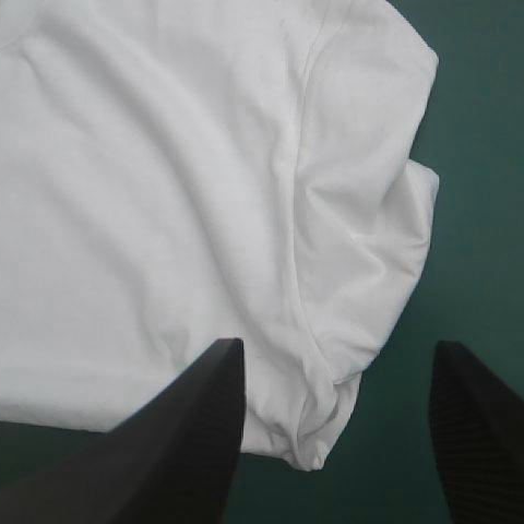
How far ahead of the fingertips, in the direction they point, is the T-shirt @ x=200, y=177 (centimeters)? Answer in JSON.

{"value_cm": 20.5}

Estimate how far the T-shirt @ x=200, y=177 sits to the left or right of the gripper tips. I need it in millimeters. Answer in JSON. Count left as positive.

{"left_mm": 79}

